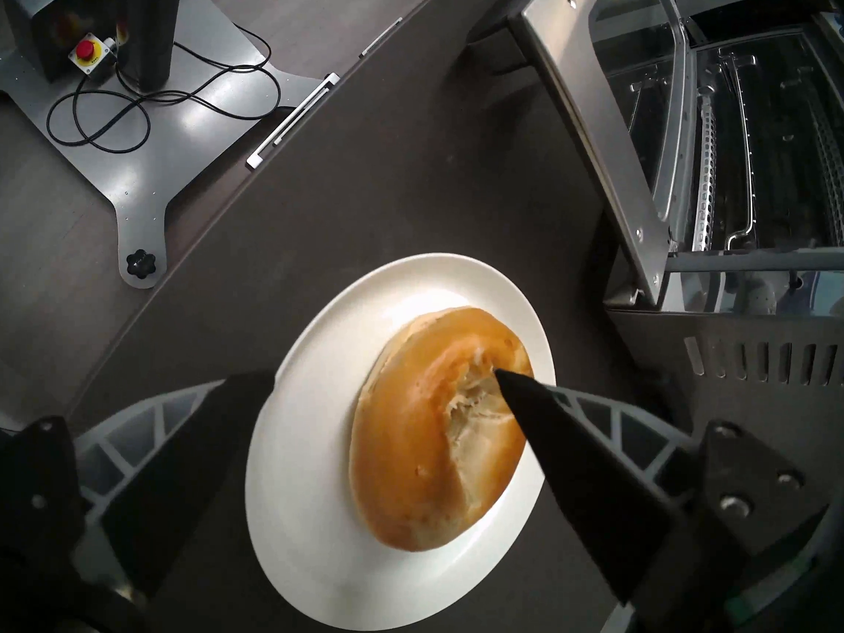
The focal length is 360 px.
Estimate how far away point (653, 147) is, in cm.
28.3
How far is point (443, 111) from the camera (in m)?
0.194
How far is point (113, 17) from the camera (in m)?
0.588
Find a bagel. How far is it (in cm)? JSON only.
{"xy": [421, 436], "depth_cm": 12.8}
